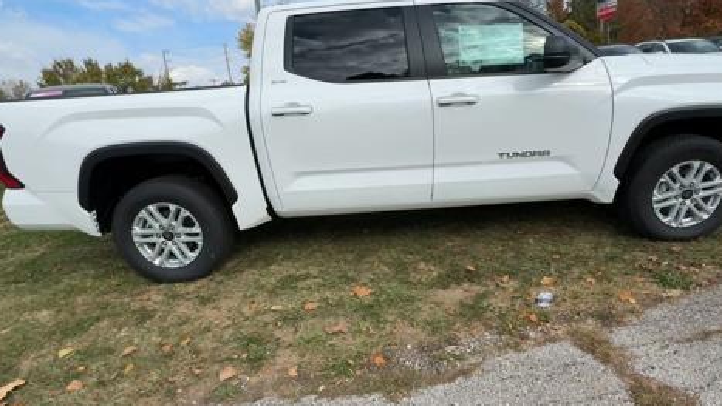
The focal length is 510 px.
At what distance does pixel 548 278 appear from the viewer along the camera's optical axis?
10.6ft

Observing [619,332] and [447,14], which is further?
[447,14]

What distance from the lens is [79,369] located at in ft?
9.49

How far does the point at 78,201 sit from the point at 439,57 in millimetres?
2574

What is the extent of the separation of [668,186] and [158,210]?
3.56 metres

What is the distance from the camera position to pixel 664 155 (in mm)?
3376

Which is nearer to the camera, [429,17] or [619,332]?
[619,332]

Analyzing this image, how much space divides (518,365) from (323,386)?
3.09ft

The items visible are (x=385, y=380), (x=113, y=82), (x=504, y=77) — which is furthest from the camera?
(x=113, y=82)

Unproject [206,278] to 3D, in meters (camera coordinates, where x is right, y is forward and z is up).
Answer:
(-1.09, 3.79, -0.53)

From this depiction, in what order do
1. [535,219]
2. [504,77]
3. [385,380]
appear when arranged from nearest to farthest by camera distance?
[385,380], [504,77], [535,219]

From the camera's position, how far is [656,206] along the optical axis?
11.5 feet

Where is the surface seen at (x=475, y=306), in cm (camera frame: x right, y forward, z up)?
(68, 302, -61)

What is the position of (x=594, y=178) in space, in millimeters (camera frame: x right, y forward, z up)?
(1613, 3445, 171)

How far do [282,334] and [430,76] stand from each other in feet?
6.05

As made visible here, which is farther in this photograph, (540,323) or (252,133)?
(252,133)

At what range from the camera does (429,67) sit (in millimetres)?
3334

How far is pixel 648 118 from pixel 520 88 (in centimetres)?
89

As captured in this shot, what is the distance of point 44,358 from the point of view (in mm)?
3043

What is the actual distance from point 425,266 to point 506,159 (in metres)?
0.92

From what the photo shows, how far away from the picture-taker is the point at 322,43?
3439mm

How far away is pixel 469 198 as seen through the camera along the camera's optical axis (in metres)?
3.51

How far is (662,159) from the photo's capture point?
11.1 feet
